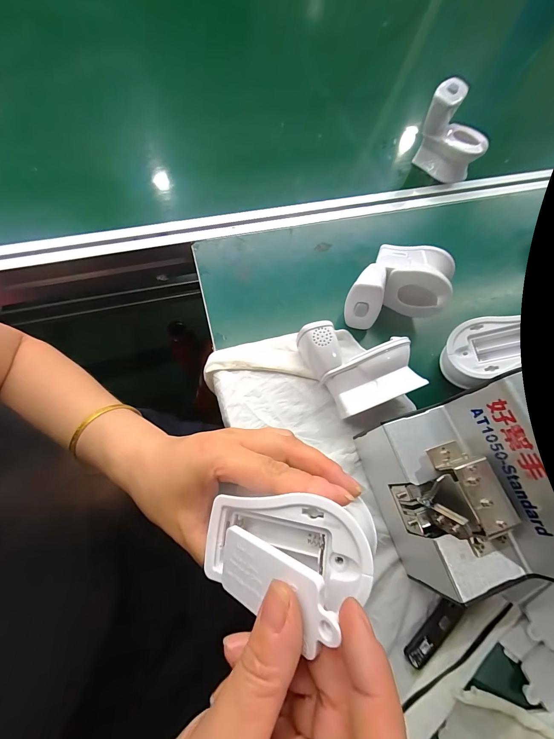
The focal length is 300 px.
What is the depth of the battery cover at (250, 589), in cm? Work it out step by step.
Edge pixels: (224, 542), (340, 640)
Real span ≈ 7.2 cm
Span in the image = √((340 − 224)² + (640 − 542)²) = 152 px
Distance from the camera = focal length × real span / span in the image = 300 × 7.2 / 152 = 14.2 cm
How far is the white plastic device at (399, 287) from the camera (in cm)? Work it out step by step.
Edge pixels: (348, 292), (452, 292)
Real span ≈ 12.2 cm
Span in the image = 452 − 348 = 104 px
Distance from the camera = focal length × real span / span in the image = 300 × 12.2 / 104 = 35.2 cm
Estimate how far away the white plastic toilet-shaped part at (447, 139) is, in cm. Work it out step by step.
Edge pixels: (464, 81), (431, 177)
Real span ≈ 16.0 cm
Span in the image = √((464 − 431)² + (177 − 81)²) = 102 px
Distance from the camera = focal length × real span / span in the image = 300 × 16.0 / 102 = 47.1 cm
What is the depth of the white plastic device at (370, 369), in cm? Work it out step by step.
Edge pixels: (315, 378), (408, 338)
Real span ≈ 10.4 cm
Span in the image = √((408 − 315)² + (378 − 338)²) = 101 px
Distance from the camera = focal length × real span / span in the image = 300 × 10.4 / 101 = 30.9 cm
